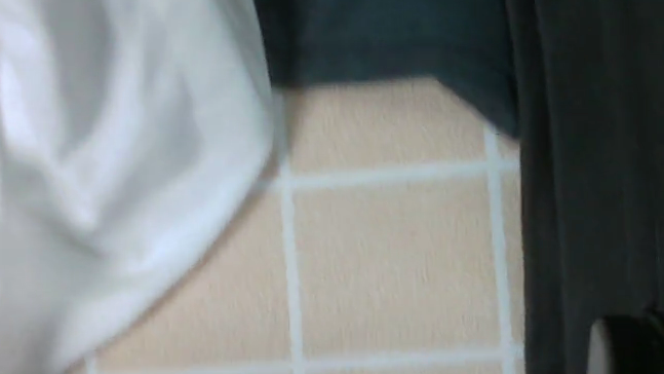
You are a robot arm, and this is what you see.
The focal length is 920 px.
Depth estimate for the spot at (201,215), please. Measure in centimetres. 20.8 cm
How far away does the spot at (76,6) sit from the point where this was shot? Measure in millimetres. 173 mm
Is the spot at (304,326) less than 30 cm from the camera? yes
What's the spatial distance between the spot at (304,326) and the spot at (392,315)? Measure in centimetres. 2.0 cm
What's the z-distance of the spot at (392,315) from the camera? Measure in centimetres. 20.7 cm
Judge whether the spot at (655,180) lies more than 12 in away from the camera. no
